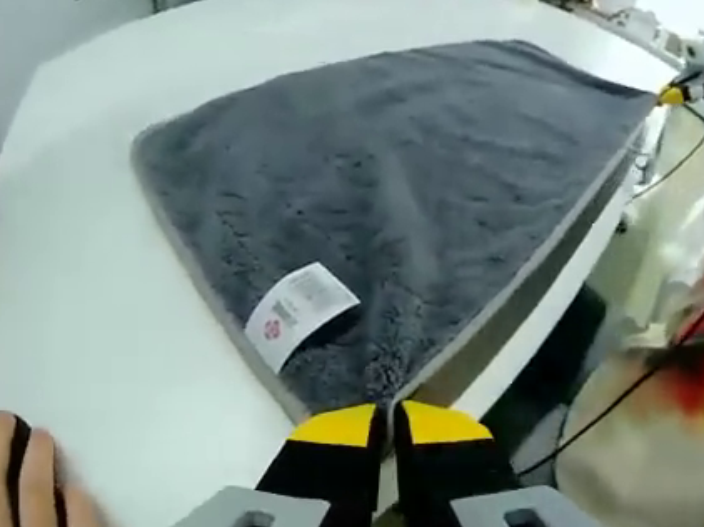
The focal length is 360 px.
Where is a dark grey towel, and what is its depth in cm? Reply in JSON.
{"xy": [429, 170], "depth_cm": 22.5}
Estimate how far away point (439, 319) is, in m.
0.151
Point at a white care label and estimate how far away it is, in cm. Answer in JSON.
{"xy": [309, 296], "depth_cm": 14.9}
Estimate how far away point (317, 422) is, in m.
0.094
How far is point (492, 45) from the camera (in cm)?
47.8
